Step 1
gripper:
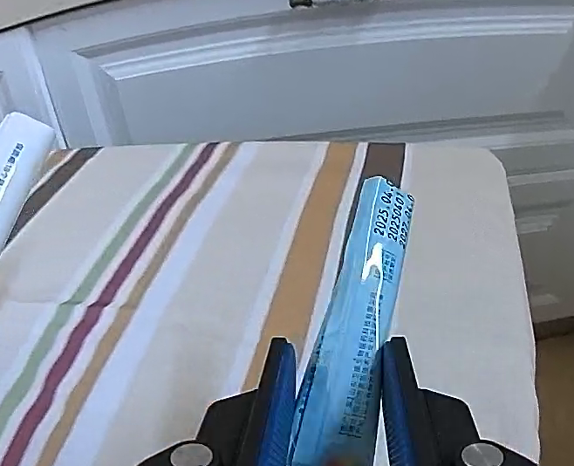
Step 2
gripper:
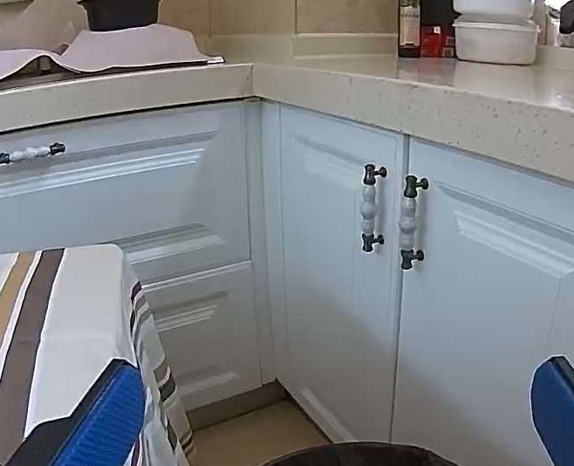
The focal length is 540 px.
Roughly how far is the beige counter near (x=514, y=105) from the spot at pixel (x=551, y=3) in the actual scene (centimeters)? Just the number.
71.3
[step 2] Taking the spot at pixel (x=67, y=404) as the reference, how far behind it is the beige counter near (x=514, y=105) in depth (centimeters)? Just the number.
9.0
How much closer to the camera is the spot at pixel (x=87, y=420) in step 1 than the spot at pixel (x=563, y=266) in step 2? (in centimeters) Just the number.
23.1
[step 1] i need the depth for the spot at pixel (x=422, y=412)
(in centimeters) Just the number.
9.0
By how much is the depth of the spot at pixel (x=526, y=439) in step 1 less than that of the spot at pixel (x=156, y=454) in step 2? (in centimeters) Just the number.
29.3
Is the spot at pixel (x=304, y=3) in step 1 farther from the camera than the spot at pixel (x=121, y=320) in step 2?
Yep
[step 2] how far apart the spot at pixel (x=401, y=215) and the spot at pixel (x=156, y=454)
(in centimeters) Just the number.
38.3
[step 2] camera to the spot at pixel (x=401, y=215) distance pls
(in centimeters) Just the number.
62.8
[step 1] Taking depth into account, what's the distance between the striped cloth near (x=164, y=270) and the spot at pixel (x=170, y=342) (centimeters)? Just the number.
6.3
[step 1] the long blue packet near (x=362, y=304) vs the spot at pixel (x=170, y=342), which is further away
spot at pixel (x=170, y=342)
